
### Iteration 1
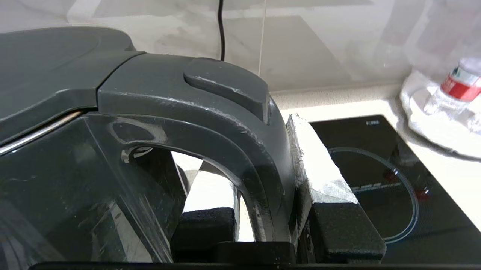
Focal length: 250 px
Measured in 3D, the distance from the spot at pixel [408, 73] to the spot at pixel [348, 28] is two hundred thirty-one millimetres.
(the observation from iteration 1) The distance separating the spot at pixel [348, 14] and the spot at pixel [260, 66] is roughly one hundred ninety millimetres.

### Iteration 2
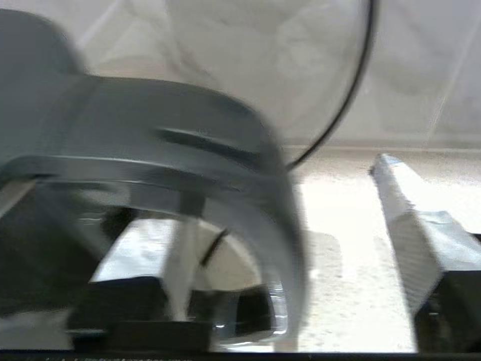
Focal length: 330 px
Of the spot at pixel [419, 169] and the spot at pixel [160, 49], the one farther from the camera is the spot at pixel [419, 169].
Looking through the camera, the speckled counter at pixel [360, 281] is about two hundred seventy-seven millimetres away.

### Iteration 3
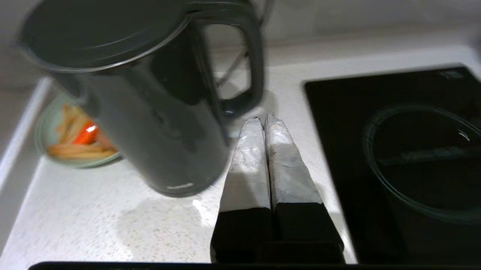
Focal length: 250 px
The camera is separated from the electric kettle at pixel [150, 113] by two hundred ten millimetres.
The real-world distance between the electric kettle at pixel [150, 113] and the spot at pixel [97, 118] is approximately forty-nine millimetres.
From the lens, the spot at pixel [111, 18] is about one hundred eighty-one millimetres away.
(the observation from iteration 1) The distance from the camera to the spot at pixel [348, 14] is four hundred fifty-six millimetres.

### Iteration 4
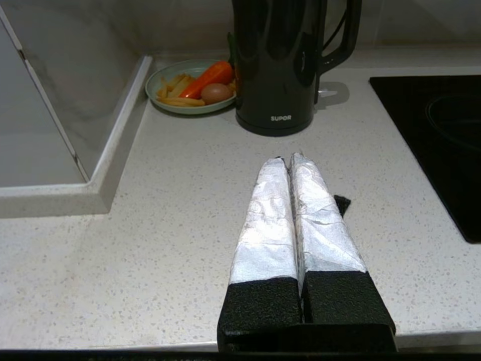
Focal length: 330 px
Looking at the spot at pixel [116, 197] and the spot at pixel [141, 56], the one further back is the spot at pixel [141, 56].
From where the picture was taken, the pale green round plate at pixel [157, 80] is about six hundred seventy-six millimetres away.
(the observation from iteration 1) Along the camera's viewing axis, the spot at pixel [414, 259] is three hundred fifty-seven millimetres out.

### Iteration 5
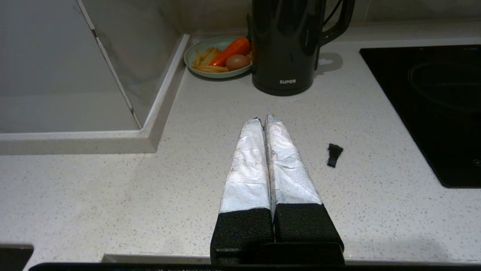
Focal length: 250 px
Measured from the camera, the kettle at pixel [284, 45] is four hundred fifty-six millimetres away.
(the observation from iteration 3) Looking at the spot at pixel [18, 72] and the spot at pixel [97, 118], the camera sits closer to the spot at pixel [97, 118].
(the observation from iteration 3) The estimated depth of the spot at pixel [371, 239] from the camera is three hundred eight millimetres.
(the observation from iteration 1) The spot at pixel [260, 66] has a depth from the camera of four hundred ninety-nine millimetres.
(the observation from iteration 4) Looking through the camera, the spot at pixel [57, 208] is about four hundred thirty-four millimetres away.
